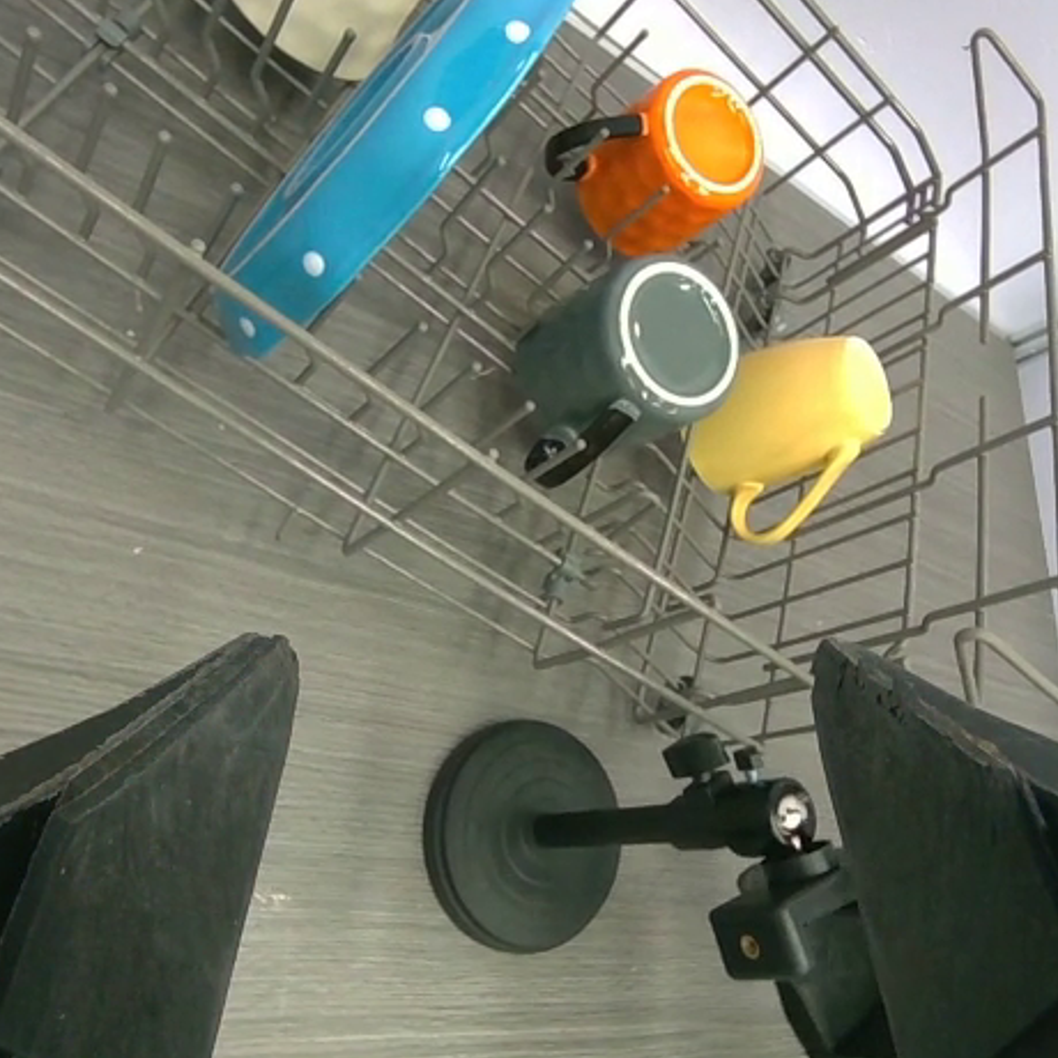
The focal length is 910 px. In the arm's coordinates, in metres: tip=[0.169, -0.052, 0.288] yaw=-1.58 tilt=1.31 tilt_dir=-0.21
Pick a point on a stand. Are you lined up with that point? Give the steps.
Stand: pixel (520, 838)
Spot straight below the gripper: (138, 794)
Offset right in the image: about 0.173 m
Offset up in the image: about -0.012 m
Image right, in the arm's axes = (cos(yaw), sin(yaw)) = (cos(-1.58), sin(-1.58)) = (-0.009, -1.000)
Image up, in the arm's axes = (-sin(yaw), cos(yaw)) = (1.000, -0.009)
Move = offset right * image right + offset up * image up = 0.173 * (-0.009, -1.000) + (-0.012) * (1.000, -0.009) = (-0.014, -0.173) m
Goal = tip + move = (0.169, -0.052) + (-0.014, -0.173) = (0.155, -0.225) m
Length of the move = sqrt((-0.014)^2 + (-0.173)^2) = 0.174 m
Lined up (within 0.02 m)? 0.174 >= 0.02, so no
